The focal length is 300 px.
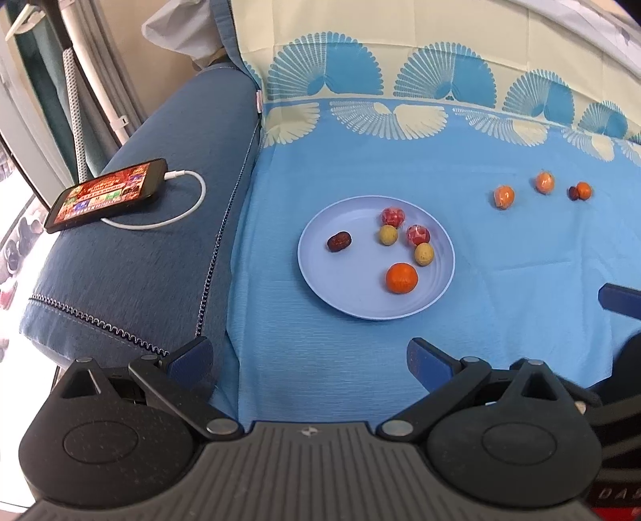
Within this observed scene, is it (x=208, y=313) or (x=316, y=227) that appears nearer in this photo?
(x=208, y=313)

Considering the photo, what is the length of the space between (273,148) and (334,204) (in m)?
0.25

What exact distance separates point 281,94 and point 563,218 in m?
0.64

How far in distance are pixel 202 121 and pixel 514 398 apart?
0.49 m

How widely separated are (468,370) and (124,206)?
0.31 metres

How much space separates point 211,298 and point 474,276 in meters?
0.33

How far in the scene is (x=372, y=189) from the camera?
18.61 inches

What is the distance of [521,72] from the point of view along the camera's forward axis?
491 millimetres

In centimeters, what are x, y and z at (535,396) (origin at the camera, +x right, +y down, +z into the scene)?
(7.6, 4.4, 7.3)

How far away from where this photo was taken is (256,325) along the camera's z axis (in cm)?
33.6

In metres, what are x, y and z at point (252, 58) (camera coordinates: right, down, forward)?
(-0.135, -0.473, 0.544)

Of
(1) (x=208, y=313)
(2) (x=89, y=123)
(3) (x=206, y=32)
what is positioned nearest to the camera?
(1) (x=208, y=313)

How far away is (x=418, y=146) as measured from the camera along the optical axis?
1.738 ft

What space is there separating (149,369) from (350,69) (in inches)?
27.25

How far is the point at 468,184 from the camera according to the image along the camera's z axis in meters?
0.45

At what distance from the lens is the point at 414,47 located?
0.51m

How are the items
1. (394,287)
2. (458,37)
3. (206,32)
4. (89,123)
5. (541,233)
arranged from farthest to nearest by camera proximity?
1. (89,123)
2. (206,32)
3. (458,37)
4. (541,233)
5. (394,287)

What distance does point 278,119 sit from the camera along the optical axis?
621 millimetres

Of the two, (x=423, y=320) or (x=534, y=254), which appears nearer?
(x=423, y=320)

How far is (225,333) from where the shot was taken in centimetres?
32.7

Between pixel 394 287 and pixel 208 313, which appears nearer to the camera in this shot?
pixel 208 313

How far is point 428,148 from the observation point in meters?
0.53

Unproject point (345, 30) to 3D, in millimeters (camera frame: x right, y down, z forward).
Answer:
(73, -519, 496)
